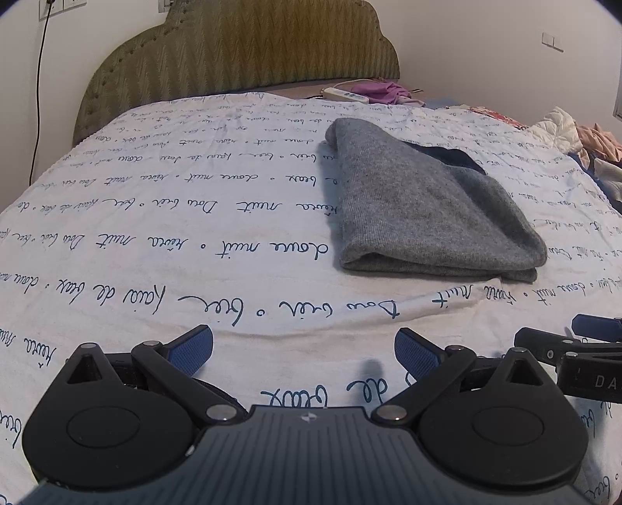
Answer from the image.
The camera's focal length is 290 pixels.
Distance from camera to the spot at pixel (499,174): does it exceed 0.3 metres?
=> Yes.
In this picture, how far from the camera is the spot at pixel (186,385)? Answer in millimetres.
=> About 69 millimetres.
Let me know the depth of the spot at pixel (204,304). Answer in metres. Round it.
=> 0.18 metres, roughly.
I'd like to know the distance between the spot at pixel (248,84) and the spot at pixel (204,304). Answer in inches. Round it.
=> Around 44 inches, point to point.
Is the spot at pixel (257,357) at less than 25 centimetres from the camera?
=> Yes.
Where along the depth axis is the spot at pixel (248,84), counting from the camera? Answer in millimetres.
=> Estimated at 995 millimetres.
